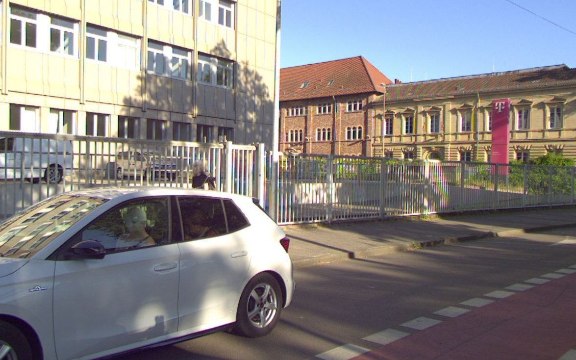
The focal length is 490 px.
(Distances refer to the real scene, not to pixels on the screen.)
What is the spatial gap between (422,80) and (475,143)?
39.1 ft

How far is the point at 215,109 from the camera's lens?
37.3 metres

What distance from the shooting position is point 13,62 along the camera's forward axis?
80.5ft

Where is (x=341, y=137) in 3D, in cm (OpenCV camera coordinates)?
(683, -547, 6620)

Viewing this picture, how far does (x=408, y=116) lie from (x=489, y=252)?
59.0 m

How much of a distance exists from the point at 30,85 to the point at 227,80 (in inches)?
675

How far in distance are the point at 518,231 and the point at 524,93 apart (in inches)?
1697

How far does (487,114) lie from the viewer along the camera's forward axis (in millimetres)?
55947

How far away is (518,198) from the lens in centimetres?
2259

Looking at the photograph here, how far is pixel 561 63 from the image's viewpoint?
56191 mm

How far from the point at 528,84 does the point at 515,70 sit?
5.60 m

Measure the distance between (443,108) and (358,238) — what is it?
165 ft

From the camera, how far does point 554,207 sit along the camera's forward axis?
23.8m

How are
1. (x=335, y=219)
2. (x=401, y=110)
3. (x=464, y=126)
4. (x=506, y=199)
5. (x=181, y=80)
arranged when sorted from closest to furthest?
(x=335, y=219) < (x=506, y=199) < (x=181, y=80) < (x=464, y=126) < (x=401, y=110)

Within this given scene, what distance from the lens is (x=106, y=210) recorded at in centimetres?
360

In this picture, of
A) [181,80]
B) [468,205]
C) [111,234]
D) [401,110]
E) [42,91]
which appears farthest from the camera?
[401,110]

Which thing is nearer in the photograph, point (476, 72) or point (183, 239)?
point (183, 239)

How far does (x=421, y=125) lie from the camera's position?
60.0 meters

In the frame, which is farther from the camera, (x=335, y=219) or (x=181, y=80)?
(x=181, y=80)

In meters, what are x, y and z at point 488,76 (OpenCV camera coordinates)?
(22.25, -11.24, 59.13)

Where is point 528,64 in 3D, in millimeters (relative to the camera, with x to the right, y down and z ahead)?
(25937, -12194, 58009)

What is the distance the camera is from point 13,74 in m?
24.5

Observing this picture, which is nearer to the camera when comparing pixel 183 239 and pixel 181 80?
pixel 183 239
